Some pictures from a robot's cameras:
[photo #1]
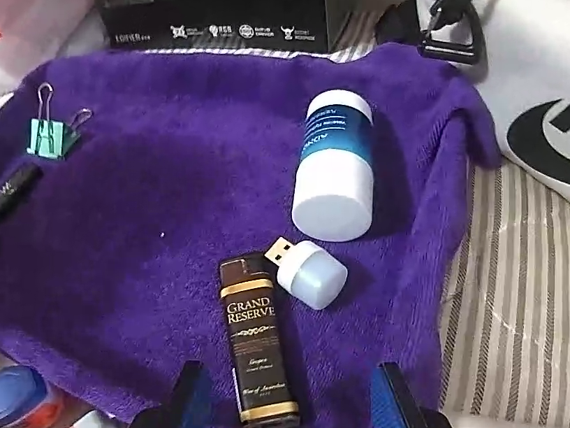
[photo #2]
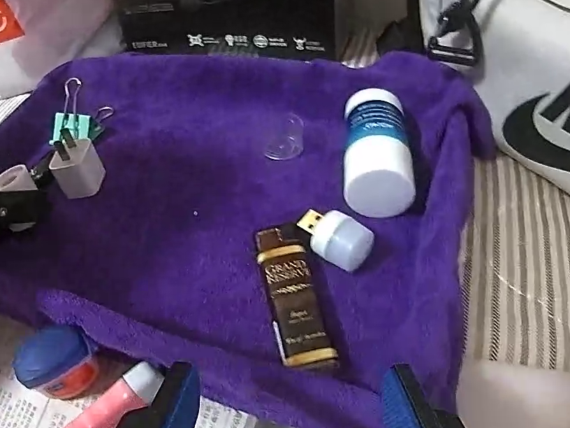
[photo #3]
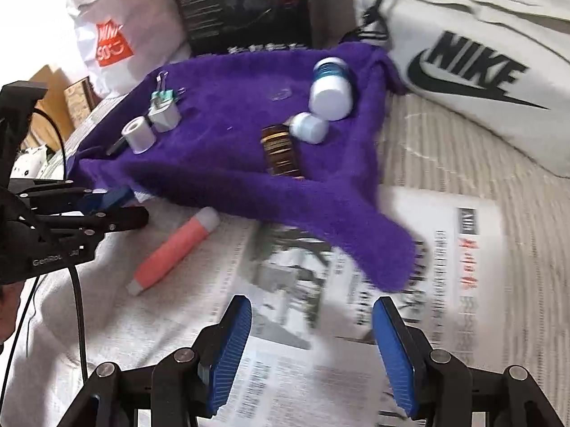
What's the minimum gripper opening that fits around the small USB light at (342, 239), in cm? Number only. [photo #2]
2.3
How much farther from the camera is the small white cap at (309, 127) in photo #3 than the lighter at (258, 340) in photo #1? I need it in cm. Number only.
3.9
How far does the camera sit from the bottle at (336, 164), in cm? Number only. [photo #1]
18.4
